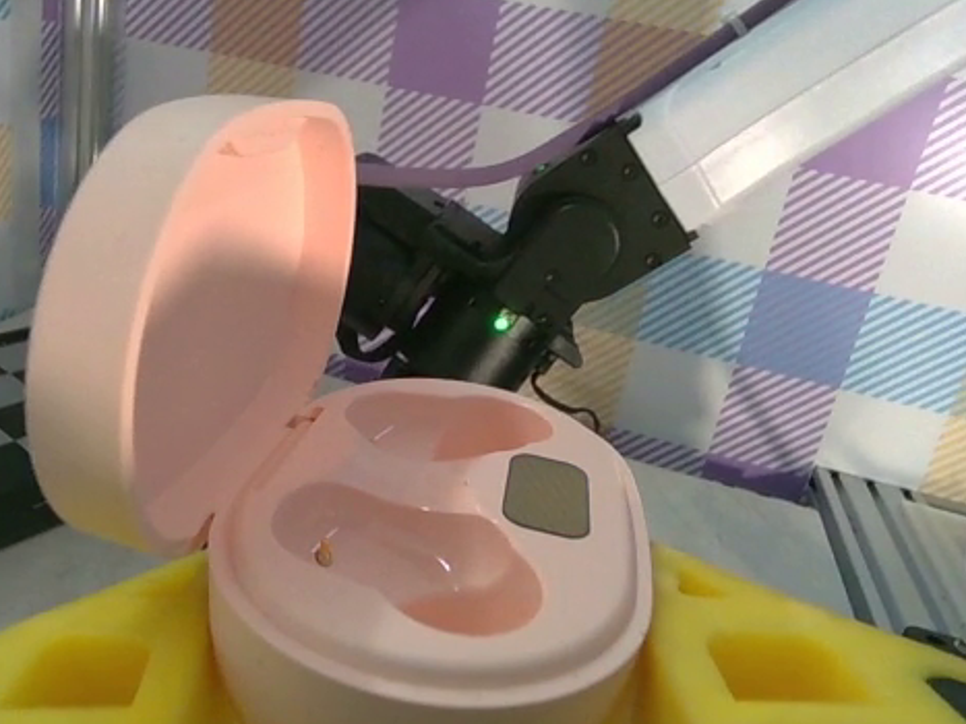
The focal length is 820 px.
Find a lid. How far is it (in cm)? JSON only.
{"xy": [191, 298], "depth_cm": 8.3}
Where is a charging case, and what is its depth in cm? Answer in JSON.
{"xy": [429, 561], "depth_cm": 7.1}
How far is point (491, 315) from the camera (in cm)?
35.2
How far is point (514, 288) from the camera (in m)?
0.33
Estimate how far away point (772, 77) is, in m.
0.31
